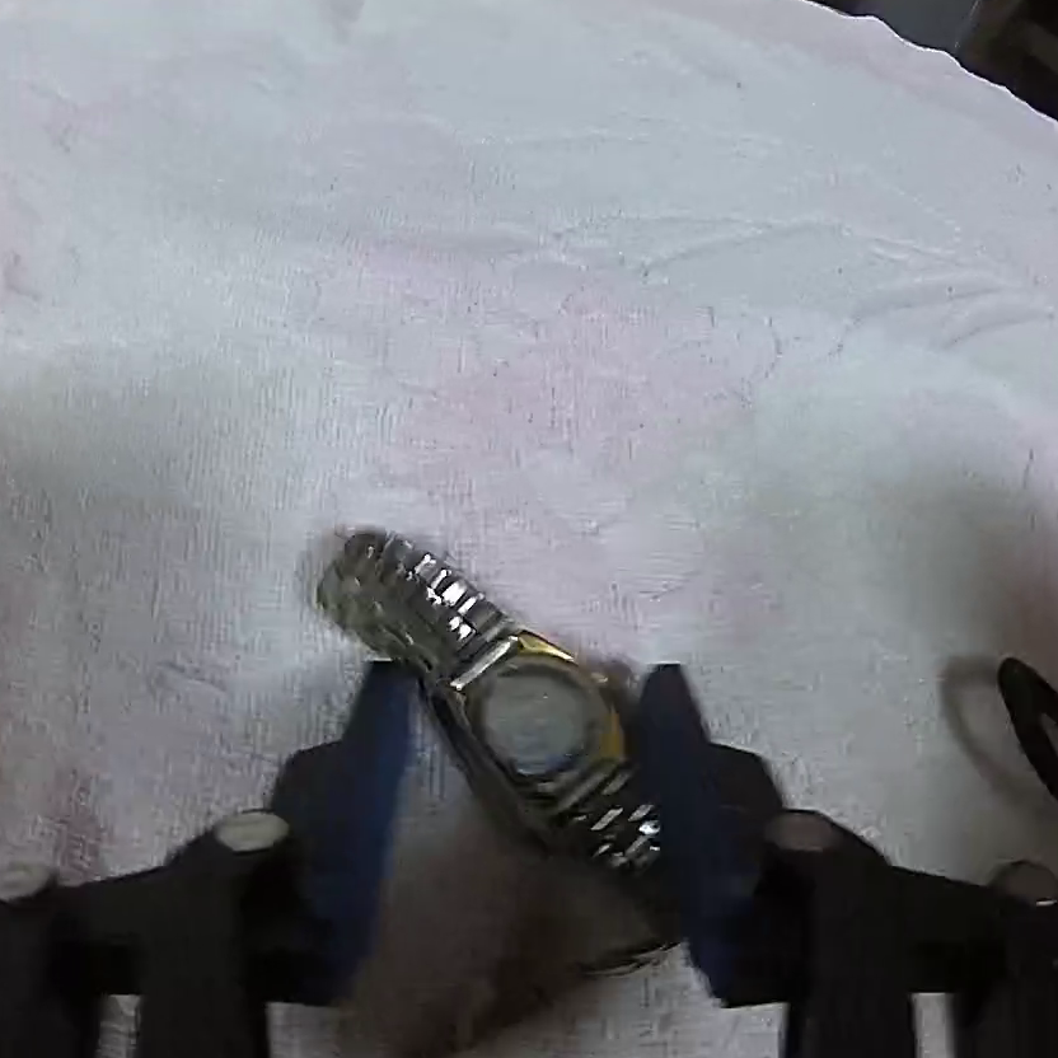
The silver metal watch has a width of 23 mm.
